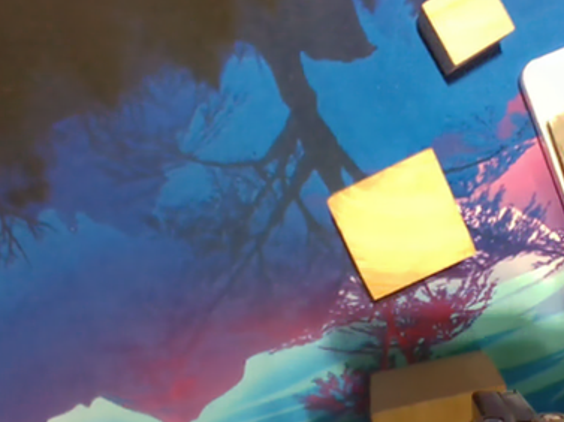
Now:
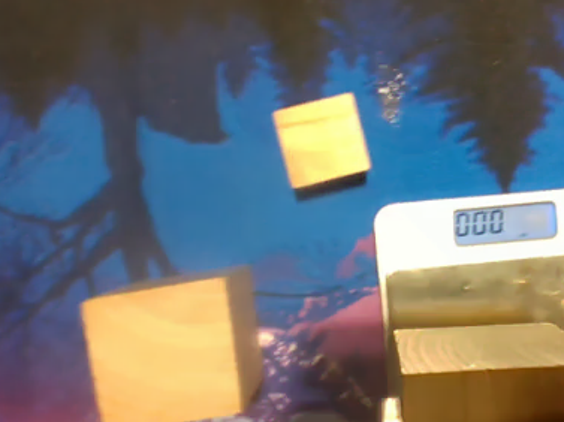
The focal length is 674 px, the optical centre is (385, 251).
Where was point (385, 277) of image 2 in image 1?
[545, 124]
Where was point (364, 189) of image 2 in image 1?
[502, 57]
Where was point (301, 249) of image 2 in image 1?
[463, 124]
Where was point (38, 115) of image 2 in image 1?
[217, 76]
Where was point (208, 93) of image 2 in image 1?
[350, 14]
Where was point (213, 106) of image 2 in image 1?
[357, 24]
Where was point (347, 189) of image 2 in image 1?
[488, 61]
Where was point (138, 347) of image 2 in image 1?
[380, 225]
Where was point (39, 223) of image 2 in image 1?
[245, 166]
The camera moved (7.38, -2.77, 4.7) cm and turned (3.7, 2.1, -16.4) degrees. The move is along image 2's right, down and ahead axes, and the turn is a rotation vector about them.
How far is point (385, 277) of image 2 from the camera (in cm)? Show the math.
Same point in image 1: (545, 124)
Lens distortion: small
Without the rotation = (545, 124) rotated by (-3.7, -2.1, 16.4) degrees = (541, 215)
Disparity in x = 541 - 385 = 156 px
Pixels from centre = 541 - 385 = 156 px
Depth = (focal length × move right - pixels from centre × move ahead) / disparity = (674 × 7.38 - 156 × 4.7) / 156 = (4974.12 - 733.2) / 156 = 4240.92 / 156 = 27.2 cm
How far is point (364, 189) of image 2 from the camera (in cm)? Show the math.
Same point in image 1: (502, 57)
Lens distortion: small
Without the rotation = (502, 57) rotated by (-3.7, -2.1, 16.4) degrees = (518, 140)
Disparity in x = 518 - 364 = 154 px
Pixels from centre = 518 - 385 = 133 px
Depth = (focal length × move right - pixels from centre × move ahead) / disparity = (674 × 7.38 - 133 × 4.7) / 154 = (4974.12 - 625.1) / 154 = 4349.02 / 154 = 28.2 cm
